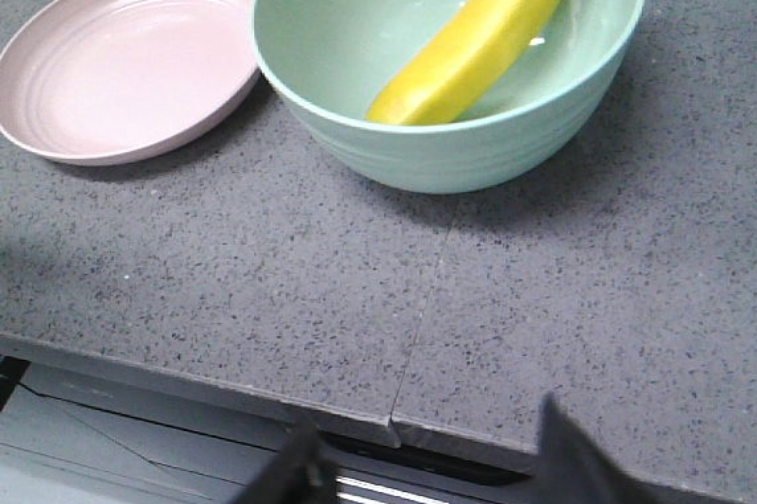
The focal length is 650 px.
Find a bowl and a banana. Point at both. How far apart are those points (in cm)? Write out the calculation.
Bowl: at (331, 46), depth ~ 38.7 cm
Banana: at (486, 36), depth ~ 35.3 cm
Difference across the image ~ 8.8 cm
Depth difference = 38.7 - 35.3 = 3.4 cm
Distance = sqrt(difference across the image**2 + depth difference**2) = sqrt(8.8**2 + 3.4**2) = 9.4 cm
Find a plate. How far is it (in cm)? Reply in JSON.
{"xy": [115, 77], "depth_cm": 46.8}
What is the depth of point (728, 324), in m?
0.318
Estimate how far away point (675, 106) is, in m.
0.393
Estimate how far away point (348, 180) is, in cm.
39.5
